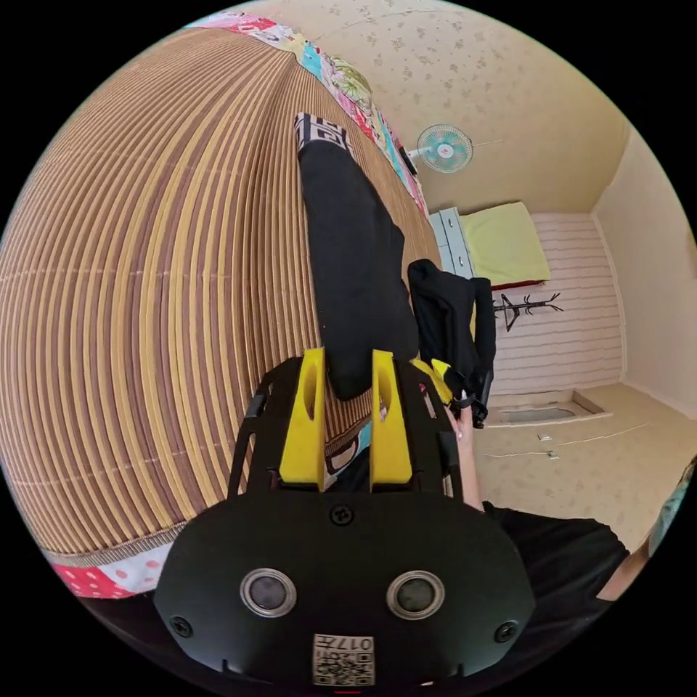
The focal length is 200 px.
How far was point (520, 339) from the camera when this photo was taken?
2040 mm

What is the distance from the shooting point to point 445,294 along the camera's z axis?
0.481 metres

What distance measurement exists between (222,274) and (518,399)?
3.102 m

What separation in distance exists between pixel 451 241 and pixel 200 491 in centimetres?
261.8

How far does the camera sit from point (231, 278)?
0.371 feet

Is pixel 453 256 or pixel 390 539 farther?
pixel 453 256

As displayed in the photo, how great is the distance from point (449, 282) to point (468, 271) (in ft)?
6.187

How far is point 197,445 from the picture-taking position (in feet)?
0.288

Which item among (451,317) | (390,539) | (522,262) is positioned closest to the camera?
(390,539)

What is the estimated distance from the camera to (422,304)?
533mm

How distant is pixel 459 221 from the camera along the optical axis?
6.107 ft

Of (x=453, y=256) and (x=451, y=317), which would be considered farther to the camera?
(x=453, y=256)

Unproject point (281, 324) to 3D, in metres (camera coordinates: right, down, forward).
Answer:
(-0.052, -0.024, 0.145)

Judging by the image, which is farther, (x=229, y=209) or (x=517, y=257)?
(x=517, y=257)

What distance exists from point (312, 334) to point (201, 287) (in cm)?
9.7

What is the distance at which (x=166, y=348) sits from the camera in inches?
3.17

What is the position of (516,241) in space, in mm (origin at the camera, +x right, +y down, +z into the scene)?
(1895, -1324, 1665)

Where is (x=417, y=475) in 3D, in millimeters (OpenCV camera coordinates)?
(23, 41, 62)

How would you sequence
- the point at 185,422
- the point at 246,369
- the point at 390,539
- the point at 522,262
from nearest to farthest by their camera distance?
the point at 390,539
the point at 185,422
the point at 246,369
the point at 522,262

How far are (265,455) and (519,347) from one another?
293.4 centimetres

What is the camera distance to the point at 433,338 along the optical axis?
21.20 inches

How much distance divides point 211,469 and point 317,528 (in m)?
0.089

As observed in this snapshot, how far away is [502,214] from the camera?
1.672 meters
